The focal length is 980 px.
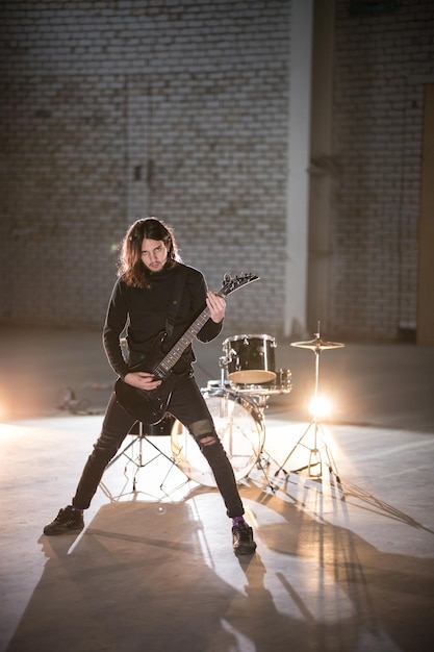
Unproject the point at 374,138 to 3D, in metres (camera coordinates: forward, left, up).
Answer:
(14.77, -2.36, 2.82)

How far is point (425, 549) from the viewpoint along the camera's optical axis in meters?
5.22

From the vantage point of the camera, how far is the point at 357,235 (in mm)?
15039

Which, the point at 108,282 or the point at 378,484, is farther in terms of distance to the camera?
the point at 108,282

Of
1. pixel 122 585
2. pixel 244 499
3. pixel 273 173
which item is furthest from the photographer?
pixel 273 173

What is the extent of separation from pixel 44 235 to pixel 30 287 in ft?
2.94

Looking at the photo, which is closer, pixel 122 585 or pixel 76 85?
pixel 122 585

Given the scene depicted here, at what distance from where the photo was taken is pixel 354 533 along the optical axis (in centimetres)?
549

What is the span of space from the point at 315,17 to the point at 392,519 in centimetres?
1066

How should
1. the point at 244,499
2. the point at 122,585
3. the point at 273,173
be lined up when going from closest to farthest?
the point at 122,585, the point at 244,499, the point at 273,173

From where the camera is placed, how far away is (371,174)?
48.8 feet

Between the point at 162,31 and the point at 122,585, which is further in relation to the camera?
the point at 162,31

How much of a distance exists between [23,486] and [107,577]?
1.82 meters

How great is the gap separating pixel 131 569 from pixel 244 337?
2.28m

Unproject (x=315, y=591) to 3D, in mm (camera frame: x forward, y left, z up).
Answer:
(4562, -459, -1230)

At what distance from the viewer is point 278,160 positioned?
49.2 ft

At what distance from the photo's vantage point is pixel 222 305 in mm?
5008

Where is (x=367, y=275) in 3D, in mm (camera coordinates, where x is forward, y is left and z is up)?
(15008, -2305, 771)

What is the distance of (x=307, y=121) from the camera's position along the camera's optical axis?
1470cm

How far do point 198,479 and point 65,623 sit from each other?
7.79ft

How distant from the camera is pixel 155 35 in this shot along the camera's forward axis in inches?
606

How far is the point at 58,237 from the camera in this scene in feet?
53.2

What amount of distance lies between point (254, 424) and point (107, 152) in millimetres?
10094
